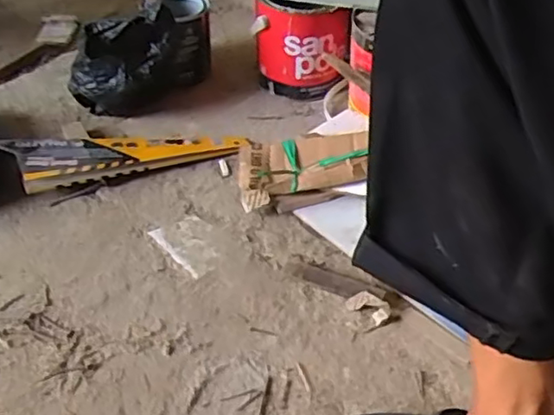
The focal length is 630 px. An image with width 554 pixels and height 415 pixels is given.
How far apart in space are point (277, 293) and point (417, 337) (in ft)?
0.547

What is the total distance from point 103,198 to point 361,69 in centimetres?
40.0

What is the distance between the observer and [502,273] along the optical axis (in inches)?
16.27

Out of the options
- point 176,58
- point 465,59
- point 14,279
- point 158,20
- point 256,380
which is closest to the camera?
point 465,59

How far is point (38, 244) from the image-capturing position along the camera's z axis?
30.32 inches

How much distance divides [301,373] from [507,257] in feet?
1.058

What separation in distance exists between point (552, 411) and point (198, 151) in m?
0.571

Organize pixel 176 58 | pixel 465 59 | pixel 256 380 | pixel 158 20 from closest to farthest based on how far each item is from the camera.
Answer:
pixel 465 59
pixel 256 380
pixel 158 20
pixel 176 58

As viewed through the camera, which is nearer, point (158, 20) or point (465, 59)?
point (465, 59)

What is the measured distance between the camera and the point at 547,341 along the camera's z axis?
44.3 centimetres

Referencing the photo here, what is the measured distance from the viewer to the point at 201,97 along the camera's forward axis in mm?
996

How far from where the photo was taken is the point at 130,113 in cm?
96.9

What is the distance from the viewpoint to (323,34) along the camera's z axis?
94.0cm

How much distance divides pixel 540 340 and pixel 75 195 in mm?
605

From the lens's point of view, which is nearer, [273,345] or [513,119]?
[513,119]

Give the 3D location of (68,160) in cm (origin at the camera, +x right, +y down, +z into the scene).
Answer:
(-27.2, -6.2, 83.7)

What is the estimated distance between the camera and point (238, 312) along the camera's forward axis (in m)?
0.719

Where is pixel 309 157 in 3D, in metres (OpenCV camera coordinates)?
(0.043, -0.066, 0.830)

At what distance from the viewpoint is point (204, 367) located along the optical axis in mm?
669

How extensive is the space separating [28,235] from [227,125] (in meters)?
0.323

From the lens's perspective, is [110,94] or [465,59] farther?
[110,94]

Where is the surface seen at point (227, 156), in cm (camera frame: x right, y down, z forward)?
(-7.0, -7.3, 90.7)

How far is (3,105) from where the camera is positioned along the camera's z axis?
967 mm
